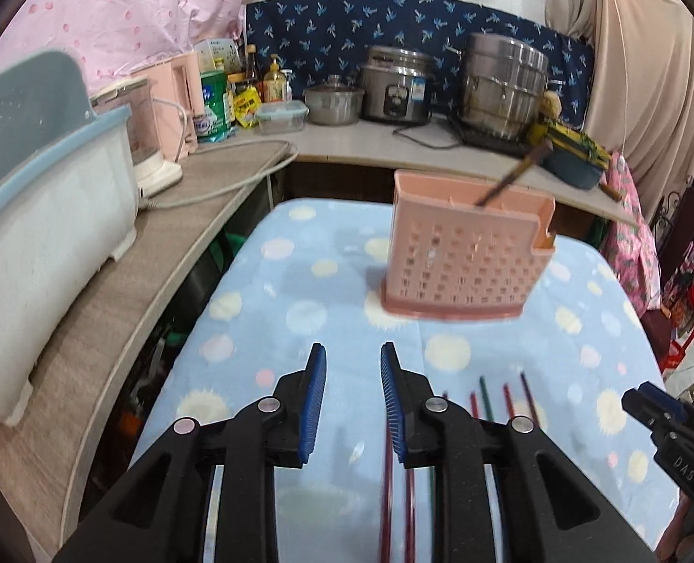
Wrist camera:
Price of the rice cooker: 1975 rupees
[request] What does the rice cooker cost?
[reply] 1975 rupees
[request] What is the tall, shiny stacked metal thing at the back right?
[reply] a stacked steamer pot
[request] The spot at (x=352, y=64) is how far from the camera (cm)?
[reply] 88.8 cm
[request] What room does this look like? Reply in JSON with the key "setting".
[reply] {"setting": "kitchen"}
[request] How far from the camera would you say the blue dotted tablecloth @ (x=305, y=253) is (cm)?
[reply] 39.9 cm
[request] How much extra depth does the rice cooker @ (x=397, y=91) have over the spot at (x=246, y=168) (cm)?
[reply] 24.2 cm
[request] What depth does the camera see the pink perforated utensil holder @ (x=463, y=262) at (cm)?
[reply] 26.3 cm
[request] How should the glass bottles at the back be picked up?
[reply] Gently and upright, gripping the body
